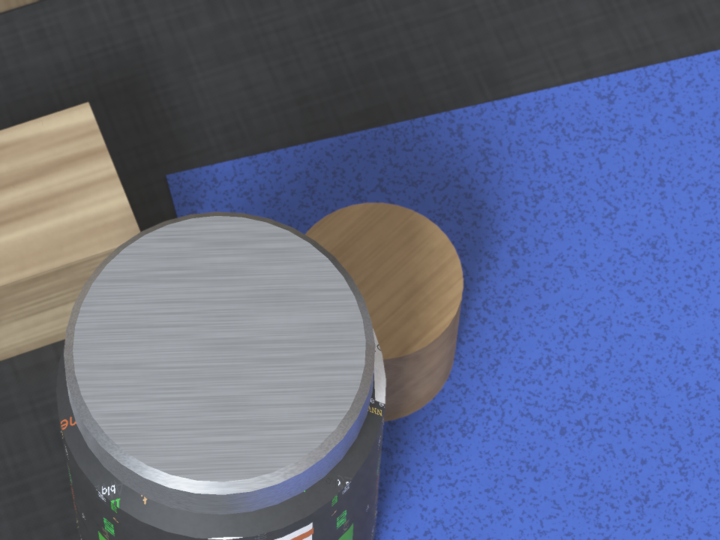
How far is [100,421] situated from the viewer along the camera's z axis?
607mm

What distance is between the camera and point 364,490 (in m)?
0.643

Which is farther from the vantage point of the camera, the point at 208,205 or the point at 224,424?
the point at 208,205

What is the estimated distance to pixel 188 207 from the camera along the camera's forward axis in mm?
741

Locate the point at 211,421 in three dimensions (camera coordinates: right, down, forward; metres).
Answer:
(-0.031, 0.031, 0.608)

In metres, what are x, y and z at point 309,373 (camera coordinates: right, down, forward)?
(-0.010, 0.021, 0.613)

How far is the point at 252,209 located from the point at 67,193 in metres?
0.060

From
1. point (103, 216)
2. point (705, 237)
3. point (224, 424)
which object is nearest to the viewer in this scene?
point (224, 424)

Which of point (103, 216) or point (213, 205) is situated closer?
point (103, 216)

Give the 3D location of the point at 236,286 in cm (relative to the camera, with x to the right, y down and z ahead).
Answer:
(-2.6, 0.3, 62.1)

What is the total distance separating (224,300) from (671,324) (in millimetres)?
153

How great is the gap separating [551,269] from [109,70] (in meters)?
0.125

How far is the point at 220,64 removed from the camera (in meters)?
0.761

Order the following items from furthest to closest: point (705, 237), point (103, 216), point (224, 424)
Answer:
point (705, 237) > point (103, 216) > point (224, 424)

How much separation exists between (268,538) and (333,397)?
0.115ft

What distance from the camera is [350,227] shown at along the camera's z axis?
69.9cm

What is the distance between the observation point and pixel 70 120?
70.8 centimetres

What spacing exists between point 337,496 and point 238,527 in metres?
0.022

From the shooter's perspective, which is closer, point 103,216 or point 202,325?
point 202,325

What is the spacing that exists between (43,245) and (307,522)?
0.363ft

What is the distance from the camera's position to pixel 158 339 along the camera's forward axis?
616 mm

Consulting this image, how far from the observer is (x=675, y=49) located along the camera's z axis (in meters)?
0.766

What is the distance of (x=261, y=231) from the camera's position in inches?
24.70
